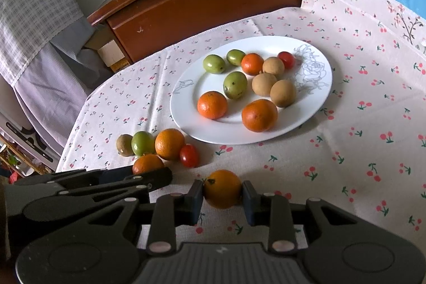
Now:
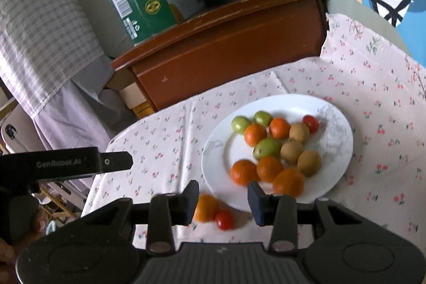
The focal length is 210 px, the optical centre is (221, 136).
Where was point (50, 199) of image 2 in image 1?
[33, 170]
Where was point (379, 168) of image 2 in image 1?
[362, 104]
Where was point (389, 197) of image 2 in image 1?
[375, 134]
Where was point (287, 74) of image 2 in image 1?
[265, 22]
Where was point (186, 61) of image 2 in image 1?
[162, 11]
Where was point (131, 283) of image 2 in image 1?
on the gripper
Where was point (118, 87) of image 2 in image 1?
[96, 46]
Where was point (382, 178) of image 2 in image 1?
[366, 114]
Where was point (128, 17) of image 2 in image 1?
out of view
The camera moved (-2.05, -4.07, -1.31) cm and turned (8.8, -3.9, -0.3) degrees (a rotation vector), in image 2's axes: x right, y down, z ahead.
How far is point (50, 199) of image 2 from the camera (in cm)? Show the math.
Match in image 1: (33, 170)
Lens distortion: too large to triangulate
Depth: about 69.8 cm
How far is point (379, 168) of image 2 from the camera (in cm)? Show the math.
Match in image 1: (362, 104)
Lens distortion: too large to triangulate
Depth: about 18.5 cm
